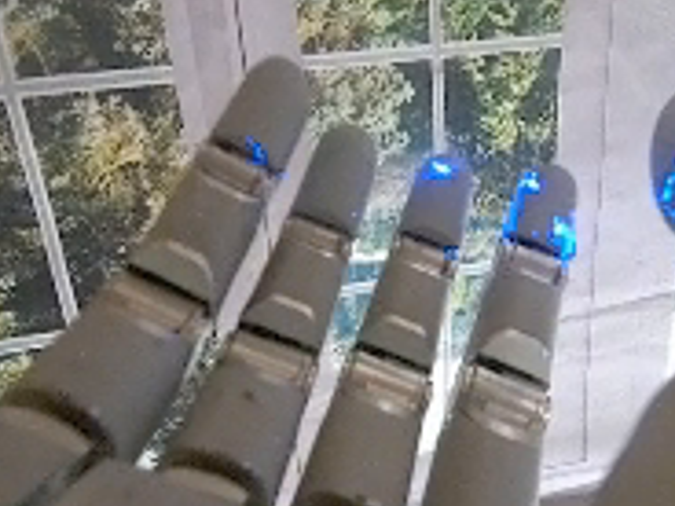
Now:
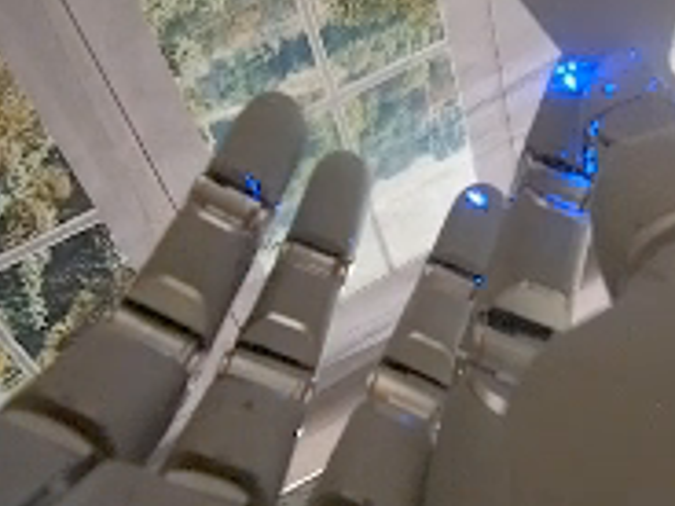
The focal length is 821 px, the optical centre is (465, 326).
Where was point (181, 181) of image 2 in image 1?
hidden
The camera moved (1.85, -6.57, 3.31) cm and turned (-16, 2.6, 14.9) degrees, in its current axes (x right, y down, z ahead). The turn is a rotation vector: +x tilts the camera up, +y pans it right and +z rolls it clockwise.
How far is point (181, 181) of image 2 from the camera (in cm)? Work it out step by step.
In image 1: hidden, so can't triangulate
Depth by eye ≈ 68.4 cm
